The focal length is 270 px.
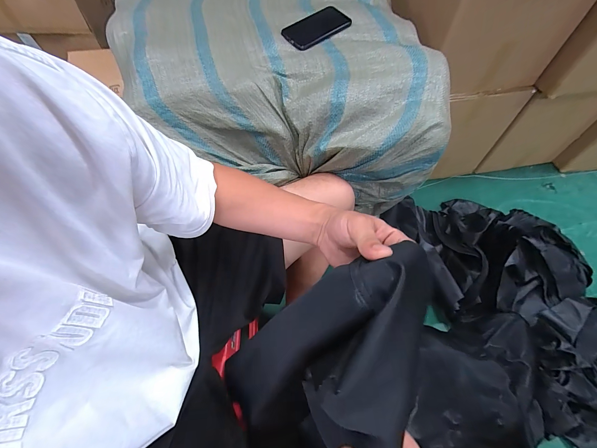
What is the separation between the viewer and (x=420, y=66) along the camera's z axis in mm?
526

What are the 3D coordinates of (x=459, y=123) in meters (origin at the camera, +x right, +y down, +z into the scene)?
(0.578, -0.360, 0.982)

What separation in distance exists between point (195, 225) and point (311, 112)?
0.316 m

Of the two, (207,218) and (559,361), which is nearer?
(207,218)

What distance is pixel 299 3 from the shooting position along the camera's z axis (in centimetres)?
68.4

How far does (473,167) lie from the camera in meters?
1.178

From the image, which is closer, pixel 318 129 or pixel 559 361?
pixel 318 129

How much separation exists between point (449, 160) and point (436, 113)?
0.757 meters

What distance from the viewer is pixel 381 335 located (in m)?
0.228

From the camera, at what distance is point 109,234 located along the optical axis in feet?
0.804

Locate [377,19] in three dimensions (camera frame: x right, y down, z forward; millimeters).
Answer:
(179, -463, 619)

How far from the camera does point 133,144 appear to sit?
23.1cm

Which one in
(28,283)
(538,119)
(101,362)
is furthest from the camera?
(538,119)

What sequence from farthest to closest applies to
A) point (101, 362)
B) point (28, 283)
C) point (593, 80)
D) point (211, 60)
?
point (593, 80)
point (211, 60)
point (101, 362)
point (28, 283)

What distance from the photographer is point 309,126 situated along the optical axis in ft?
1.730

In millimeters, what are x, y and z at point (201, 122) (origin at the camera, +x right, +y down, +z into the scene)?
(-208, -217, 581)

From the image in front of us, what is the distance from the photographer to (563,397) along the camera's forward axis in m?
0.696

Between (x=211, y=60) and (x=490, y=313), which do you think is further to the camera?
(x=490, y=313)

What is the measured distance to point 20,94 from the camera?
0.573 feet

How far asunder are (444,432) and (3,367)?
669mm

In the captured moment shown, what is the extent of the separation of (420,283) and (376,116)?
1.255ft

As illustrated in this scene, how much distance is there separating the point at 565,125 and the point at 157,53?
1375 millimetres

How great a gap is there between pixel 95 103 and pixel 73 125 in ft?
0.093
